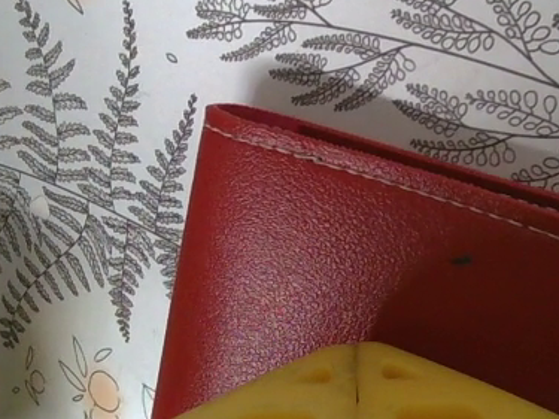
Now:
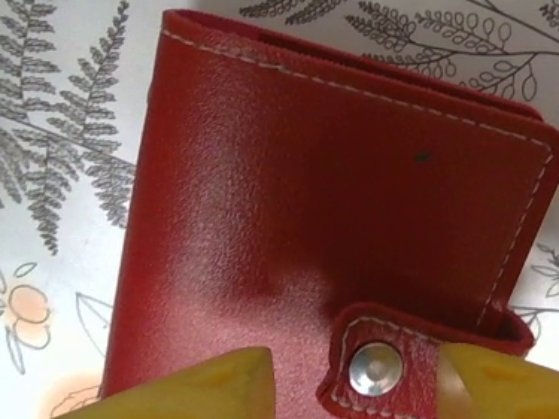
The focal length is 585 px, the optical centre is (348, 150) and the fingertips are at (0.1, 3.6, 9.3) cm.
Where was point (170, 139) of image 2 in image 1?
[208, 231]
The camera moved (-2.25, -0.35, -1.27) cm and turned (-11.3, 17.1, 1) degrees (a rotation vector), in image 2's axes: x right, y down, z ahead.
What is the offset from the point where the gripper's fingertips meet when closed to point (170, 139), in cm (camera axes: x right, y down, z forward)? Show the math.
Match in image 1: (208, 231)
Lens distortion: small
With the camera's turn undone = (208, 231) rotated by (11.3, -17.1, -1) degrees = (5, 121)
Disparity in x = 5 − 170 = -165 px
Pixels from centre = 5 − 348 = -343 px
Depth = (focal length × move right − pixels from centre × move ahead) / disparity = (585 × (-2.25) − (-343) × (-1.27)) / (-165) = (-1316.25 − 435.61) / (-165) = -1751.86 / (-165) = 10.6 cm
Right of the camera = (x − centre x) × depth / focal length = (170 − 348) × 10.6 / 585 = -3.2 cm
Down from the camera = (y − centre y) × depth / focal length = (139 − 150) × 10.6 / 585 = -0.2 cm
From the fingertips = (right, down, depth) − fingertips = (-3.2, -0.2, 10.6) − (0.1, 3.6, 9.3) = (-3.3, -3.8, 1.3) cm
Between the fingers? no
